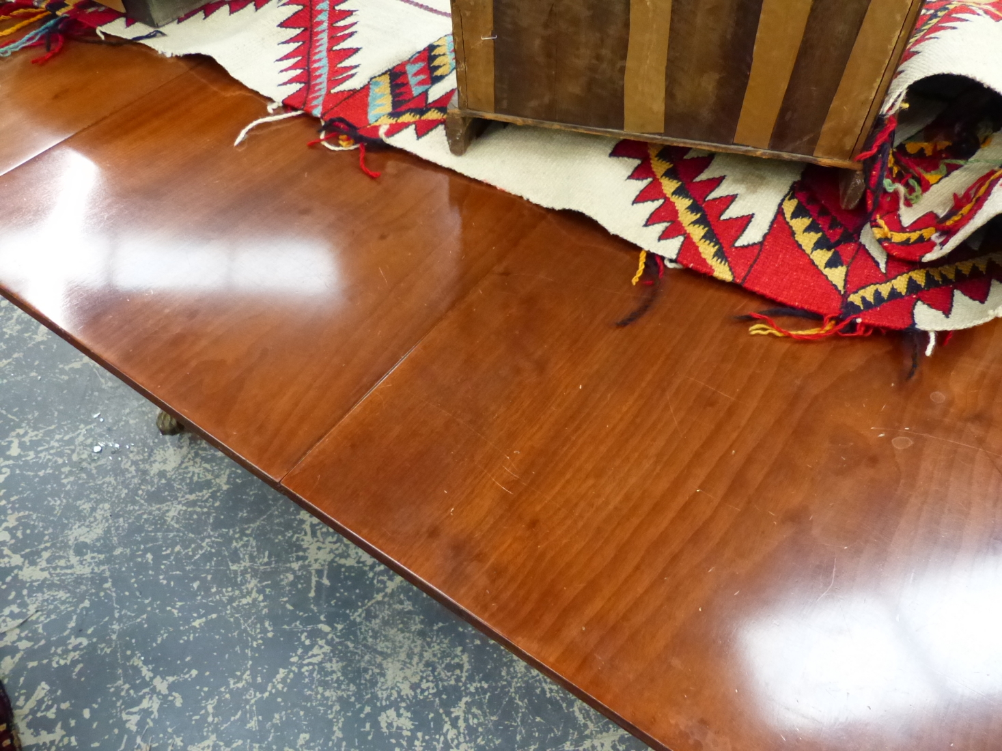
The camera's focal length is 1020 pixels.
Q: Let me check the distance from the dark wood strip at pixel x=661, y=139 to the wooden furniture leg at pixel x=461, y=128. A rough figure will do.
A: 8 inches
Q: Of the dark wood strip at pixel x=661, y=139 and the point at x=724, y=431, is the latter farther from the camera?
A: no
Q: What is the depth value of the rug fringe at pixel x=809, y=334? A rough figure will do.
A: 37 inches
